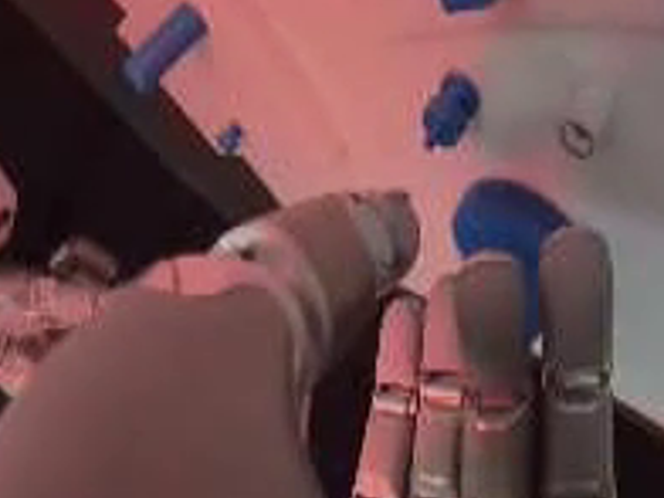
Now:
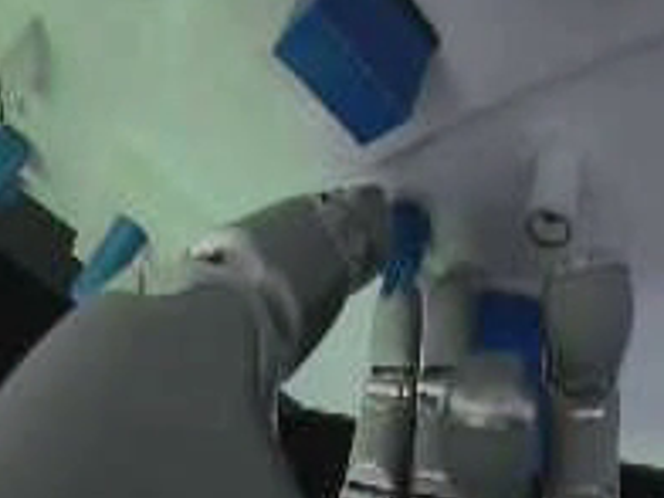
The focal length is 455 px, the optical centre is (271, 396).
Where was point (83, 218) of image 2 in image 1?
[139, 0]
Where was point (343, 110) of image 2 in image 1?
out of view
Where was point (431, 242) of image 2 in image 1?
[478, 113]
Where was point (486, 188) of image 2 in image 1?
[533, 88]
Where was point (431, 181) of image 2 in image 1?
[494, 63]
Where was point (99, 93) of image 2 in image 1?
out of view
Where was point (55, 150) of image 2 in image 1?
out of view
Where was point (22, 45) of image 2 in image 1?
out of view
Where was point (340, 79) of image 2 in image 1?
out of view
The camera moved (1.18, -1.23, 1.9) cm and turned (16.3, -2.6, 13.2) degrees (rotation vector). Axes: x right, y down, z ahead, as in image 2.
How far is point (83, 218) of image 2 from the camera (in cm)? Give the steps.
Same point in image 1: (139, 0)
Lens distortion: too large to triangulate
Estimated depth ≈ 24.9 cm
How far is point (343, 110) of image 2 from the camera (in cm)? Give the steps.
Same point in image 1: out of view, so can't triangulate
Estimated depth ≈ 6.7 cm
